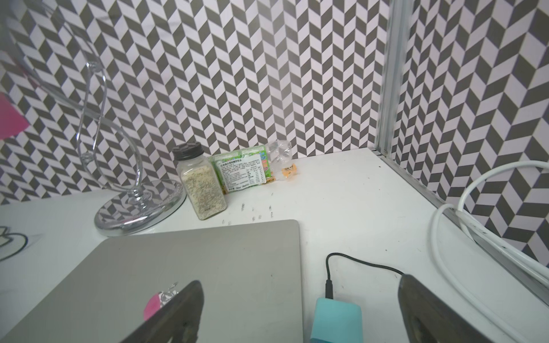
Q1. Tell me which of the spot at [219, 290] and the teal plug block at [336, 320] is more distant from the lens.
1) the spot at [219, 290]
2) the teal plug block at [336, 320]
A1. 1)

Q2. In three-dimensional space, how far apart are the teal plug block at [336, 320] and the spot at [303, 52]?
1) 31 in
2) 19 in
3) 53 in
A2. 2)

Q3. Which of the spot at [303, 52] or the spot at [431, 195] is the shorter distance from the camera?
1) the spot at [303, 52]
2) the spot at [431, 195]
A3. 2)

